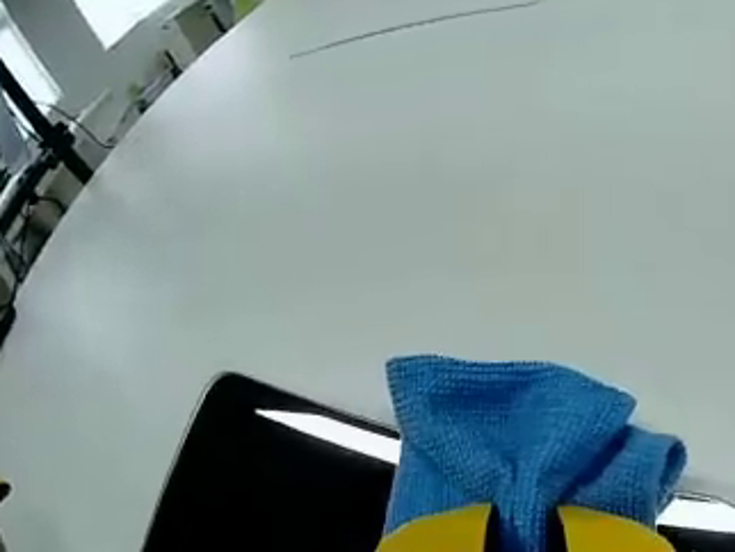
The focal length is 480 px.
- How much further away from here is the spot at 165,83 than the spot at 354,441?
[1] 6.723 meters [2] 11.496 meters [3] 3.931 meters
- 3
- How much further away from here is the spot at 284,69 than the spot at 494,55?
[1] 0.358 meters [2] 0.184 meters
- 2
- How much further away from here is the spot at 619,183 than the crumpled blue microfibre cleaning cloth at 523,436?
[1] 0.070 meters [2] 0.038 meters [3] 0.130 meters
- 1
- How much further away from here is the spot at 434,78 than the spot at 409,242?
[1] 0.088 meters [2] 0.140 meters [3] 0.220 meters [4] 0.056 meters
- 1
